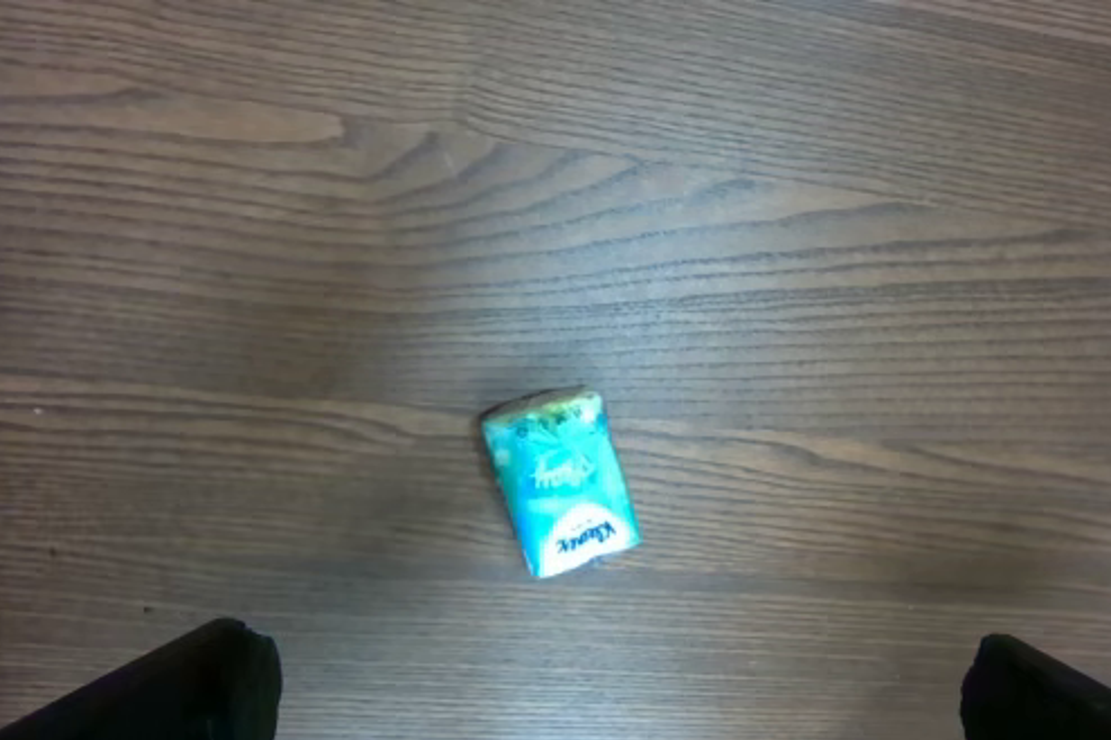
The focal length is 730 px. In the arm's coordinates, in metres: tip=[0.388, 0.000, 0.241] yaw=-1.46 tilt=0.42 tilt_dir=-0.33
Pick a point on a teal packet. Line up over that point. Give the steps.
Teal packet: at (545, 430)
Where the gripper would land: (516, 449)
Offset right in the image ≈ 0.012 m
Offset up in the image ≈ 0.008 m
Image right, in the arm's axes = (cos(yaw), sin(yaw)) = (cos(-1.46), sin(-1.46)) = (0.111, -0.994)
Image up, in the arm's axes = (-sin(yaw), cos(yaw)) = (0.994, 0.111)
Move = offset right · image right + offset up · image up = 0.012 · (0.111, -0.994) + 0.008 · (0.994, 0.111) = (0.009, -0.011) m
New position = tip + move = (0.388, 0.000) + (0.009, -0.011) = (0.397, -0.011) m
Distance to move = √(0.009² + (-0.011)²) = 0.014 m
Lined up before moving (within 0.02 m)? 0.014 < 0.02, so yes
